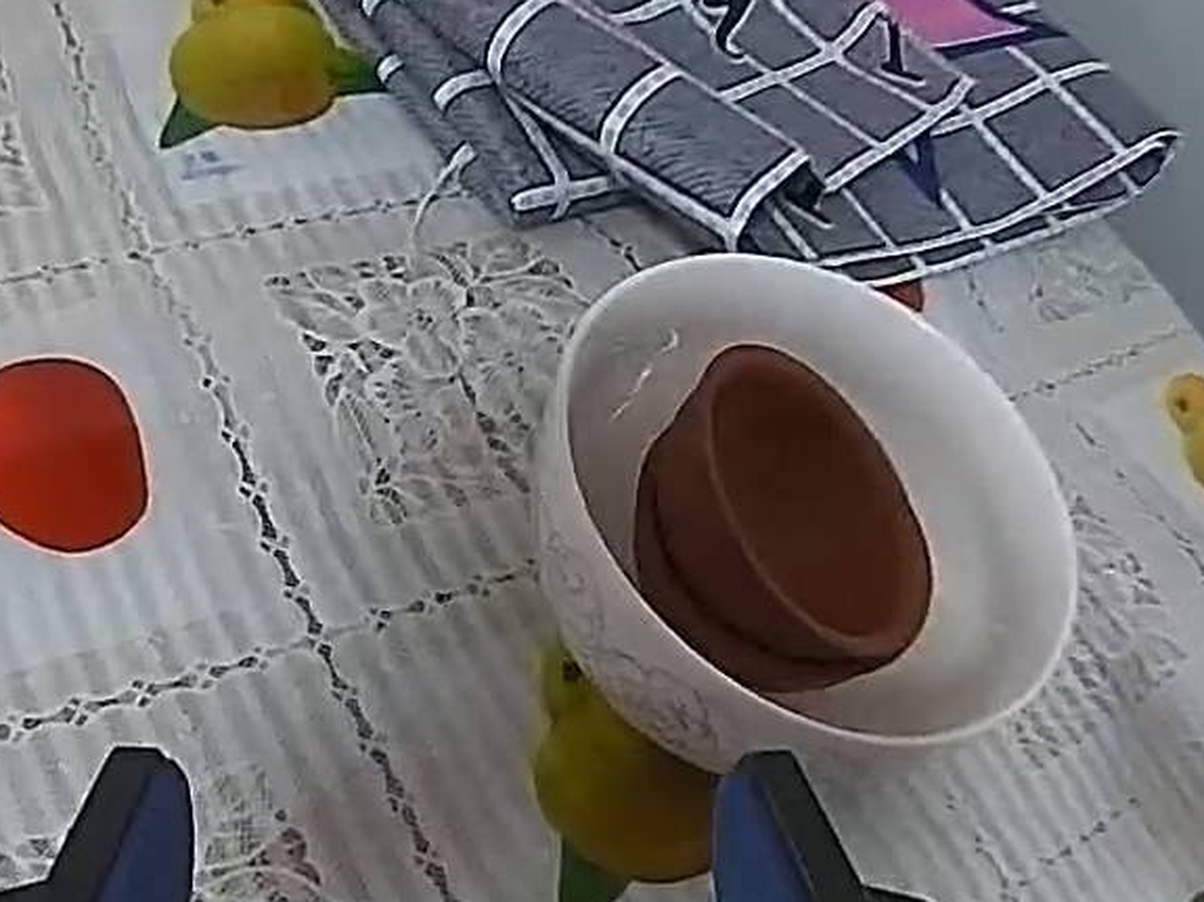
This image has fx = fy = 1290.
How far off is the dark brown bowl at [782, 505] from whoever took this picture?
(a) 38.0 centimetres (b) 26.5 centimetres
(b) 26.5 centimetres
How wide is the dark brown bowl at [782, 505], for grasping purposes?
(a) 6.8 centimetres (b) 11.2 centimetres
(a) 6.8 centimetres
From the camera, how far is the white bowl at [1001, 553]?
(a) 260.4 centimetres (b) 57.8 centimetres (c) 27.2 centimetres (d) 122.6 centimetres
(c) 27.2 centimetres
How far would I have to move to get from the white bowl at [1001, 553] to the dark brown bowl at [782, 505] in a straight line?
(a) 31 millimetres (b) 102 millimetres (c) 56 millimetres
(c) 56 millimetres
